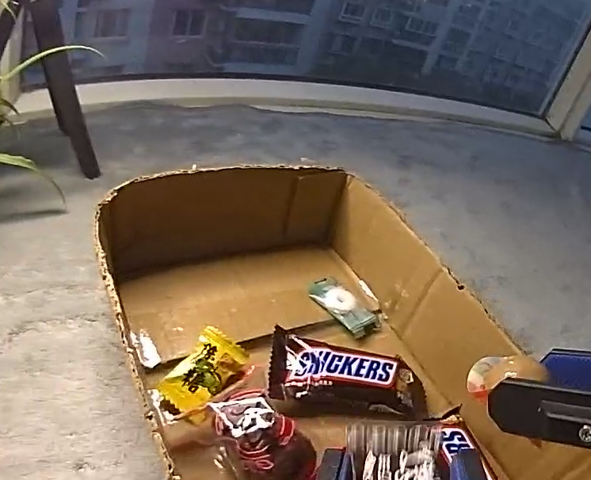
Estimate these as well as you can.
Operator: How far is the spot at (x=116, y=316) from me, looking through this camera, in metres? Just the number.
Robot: 0.187
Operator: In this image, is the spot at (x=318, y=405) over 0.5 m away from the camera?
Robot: no
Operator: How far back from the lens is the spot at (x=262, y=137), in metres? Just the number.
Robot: 0.499
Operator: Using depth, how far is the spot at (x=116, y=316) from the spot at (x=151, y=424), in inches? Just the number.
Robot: 2.1
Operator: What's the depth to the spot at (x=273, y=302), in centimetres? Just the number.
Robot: 29.4
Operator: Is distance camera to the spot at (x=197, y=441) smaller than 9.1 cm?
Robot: no
